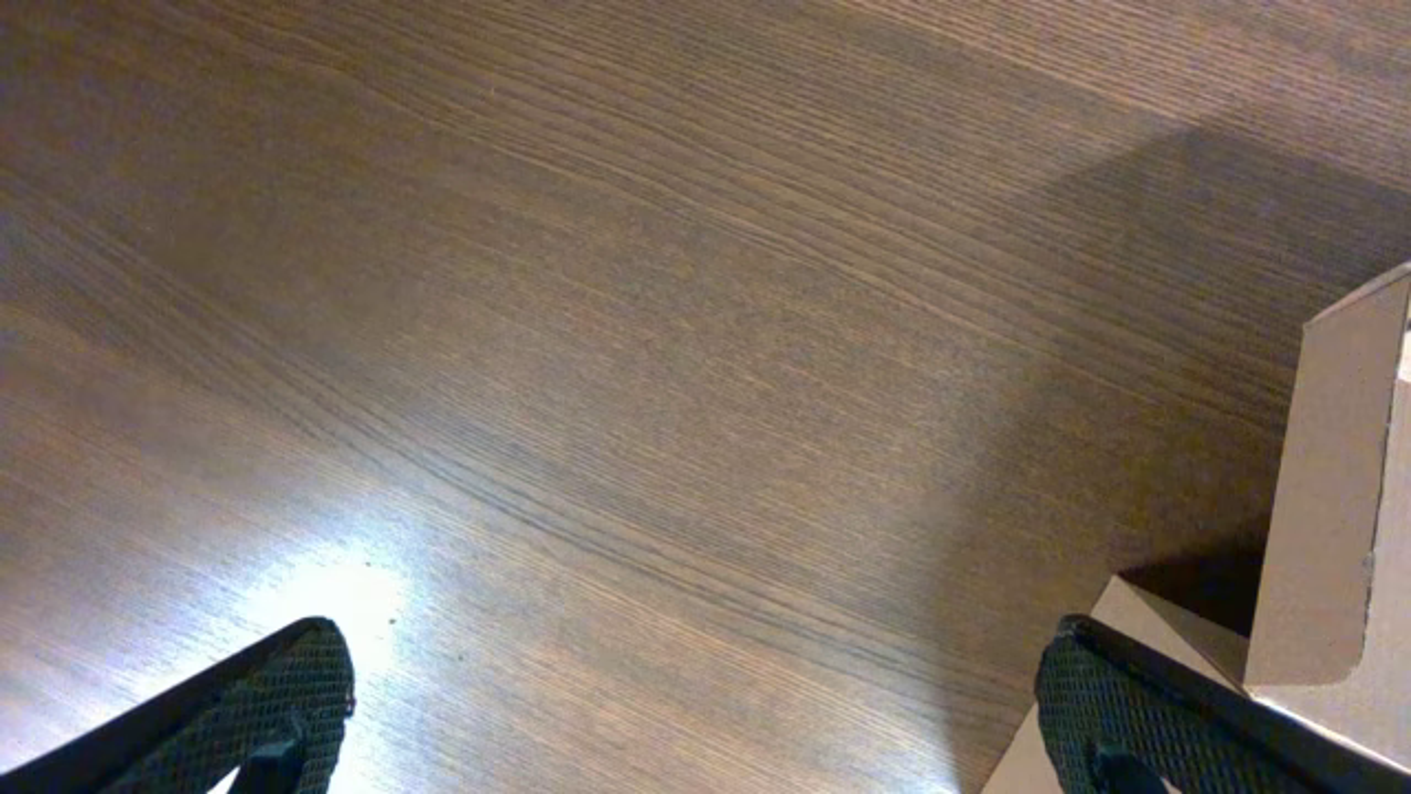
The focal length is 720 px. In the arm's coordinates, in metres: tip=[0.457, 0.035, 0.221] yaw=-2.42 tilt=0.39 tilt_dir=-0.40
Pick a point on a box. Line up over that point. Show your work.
Box: pixel (1330, 640)
Where the gripper would land: (795, 419)
Gap right in the image ≈ 0.148 m
Gap up in the image ≈ -0.039 m
Image right, in the arm's axes = (cos(yaw), sin(yaw)) = (cos(-2.42), sin(-2.42)) = (-0.751, -0.661)
Image up, in the arm's axes = (-sin(yaw), cos(yaw)) = (0.661, -0.751)
Move = gap right * image right + gap up * image up = 0.148 * (-0.751, -0.661) + (-0.039) * (0.661, -0.751) = (-0.137, -0.069) m
New position = tip + move = (0.457, 0.035) + (-0.137, -0.069) = (0.320, -0.034) m
Distance to move = sqrt((-0.137)^2 + (-0.069)^2) = 0.153 m
Lined up before the move (within 0.02 m)? 0.153 >= 0.02, so no
